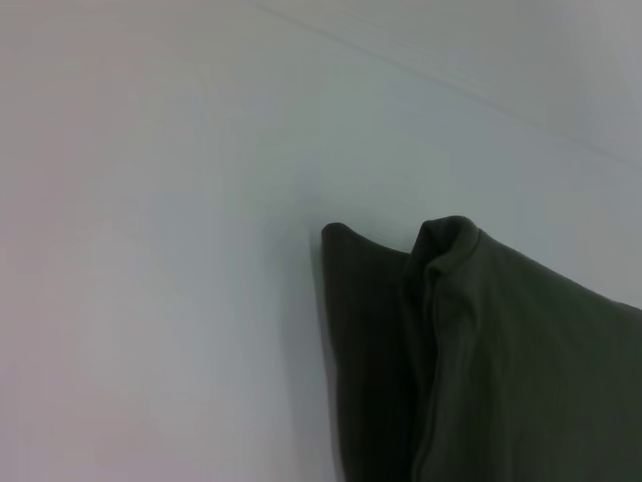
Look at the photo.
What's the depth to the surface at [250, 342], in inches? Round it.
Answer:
About 9 inches from the camera.
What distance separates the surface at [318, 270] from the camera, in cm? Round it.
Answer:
Maybe 26 centimeters.
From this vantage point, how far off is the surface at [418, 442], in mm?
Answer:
It's about 232 millimeters away.
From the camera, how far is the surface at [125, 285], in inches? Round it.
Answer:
Close to 8 inches.
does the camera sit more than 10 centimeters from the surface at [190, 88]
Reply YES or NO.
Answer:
YES
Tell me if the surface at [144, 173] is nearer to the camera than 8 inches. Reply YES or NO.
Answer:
NO
